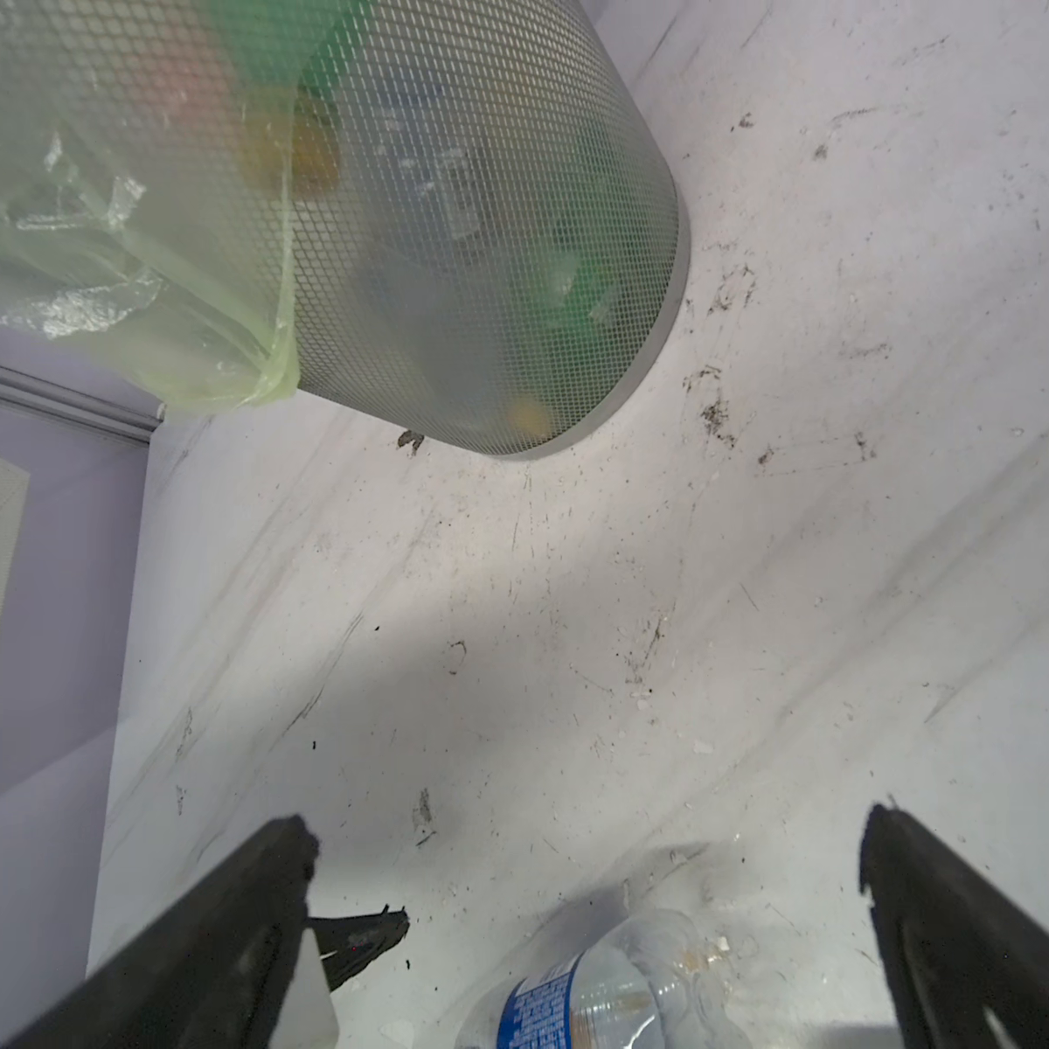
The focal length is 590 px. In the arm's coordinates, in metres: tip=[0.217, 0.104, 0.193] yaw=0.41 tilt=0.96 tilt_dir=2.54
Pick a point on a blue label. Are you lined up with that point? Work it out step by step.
Blue label: at (529, 1017)
Going straight down, the gripper lands at: (860, 768)
Gap right in the image ≈ -0.122 m
Gap up in the image ≈ -0.090 m
Image right, in the arm's axes = (cos(yaw), sin(yaw)) = (cos(0.41), sin(0.41)) = (0.917, 0.399)
Image up, in the arm's axes = (-sin(yaw), cos(yaw)) = (-0.399, 0.917)
Move = gap right * image right + gap up * image up = -0.122 * (0.917, 0.399) + (-0.090) * (-0.399, 0.917) = (-0.076, -0.131) m
Target = tip + move = (0.217, 0.104) + (-0.076, -0.131) = (0.141, -0.027) m
Length of the move = sqrt((-0.076)^2 + (-0.131)^2) = 0.151 m
Lined up (within 0.02 m)? 0.151 >= 0.02, so no
